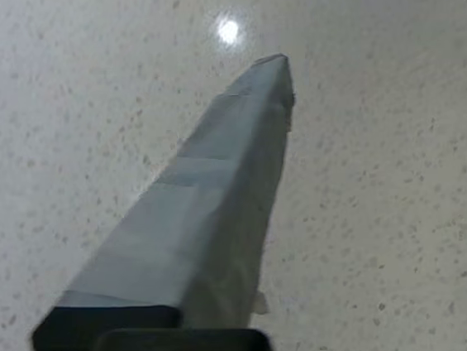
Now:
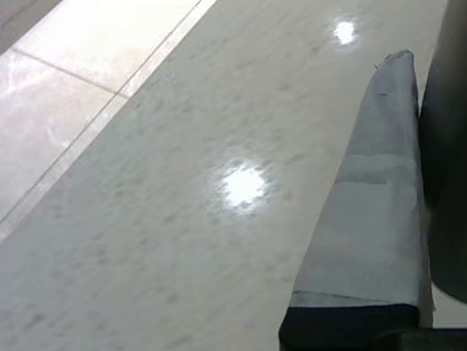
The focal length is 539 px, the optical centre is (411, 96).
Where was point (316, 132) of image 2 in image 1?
[51, 102]
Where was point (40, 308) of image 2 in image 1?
out of view
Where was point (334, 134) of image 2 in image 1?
[68, 98]
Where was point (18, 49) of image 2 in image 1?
out of view
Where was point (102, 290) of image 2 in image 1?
out of view
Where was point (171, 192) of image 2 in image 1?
out of view
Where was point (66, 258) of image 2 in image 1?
out of view
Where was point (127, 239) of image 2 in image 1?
out of view
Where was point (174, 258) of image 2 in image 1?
out of view
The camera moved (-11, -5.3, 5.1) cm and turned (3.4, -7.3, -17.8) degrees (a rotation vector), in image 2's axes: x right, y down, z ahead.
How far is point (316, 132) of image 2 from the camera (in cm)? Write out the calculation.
Match in image 1: (51, 102)
Lens distortion: small
Corrected for the turn = (51, 102) rotated by (-3.4, 7.3, 17.8) degrees = (152, 40)
Shift in x = 152 − 316 = -164 px
Pixels from centre = 152 − 411 = -259 px
Depth = (focal length × move right − pixels from centre × move ahead) ÷ shift = (539 × (-11) − (-259) × 5.1) ÷ (-164) = (-5929 − (-1320.9)) ÷ (-164) = -4608.1 ÷ (-164) = 28.1 cm
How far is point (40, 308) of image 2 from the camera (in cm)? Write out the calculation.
Match in image 1: out of view, so can't triangulate
Depth ≈ 22.0 cm
